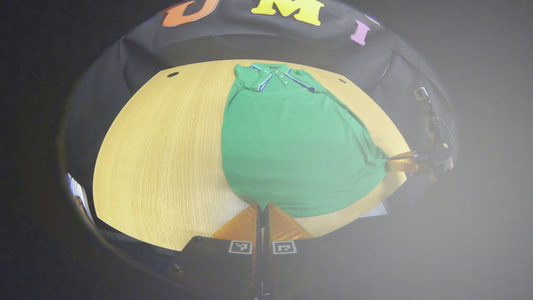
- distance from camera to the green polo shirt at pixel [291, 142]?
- Roughly 0.213 metres.
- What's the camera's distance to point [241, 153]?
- Roughly 0.191 metres.
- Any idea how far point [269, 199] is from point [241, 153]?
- Roughly 0.083 metres.
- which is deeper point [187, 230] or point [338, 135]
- Point [338, 135].
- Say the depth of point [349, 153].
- Roughly 0.218 metres.
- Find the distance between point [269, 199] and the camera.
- Roughly 0.156 metres.
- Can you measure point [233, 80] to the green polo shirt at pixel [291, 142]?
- Roughly 0.279 metres.
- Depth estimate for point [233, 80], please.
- Roughly 0.327 metres.
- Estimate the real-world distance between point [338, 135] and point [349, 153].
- Roughly 0.047 metres.
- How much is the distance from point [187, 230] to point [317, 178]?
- Roughly 0.199 metres.
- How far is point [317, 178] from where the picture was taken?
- Roughly 0.183 metres.
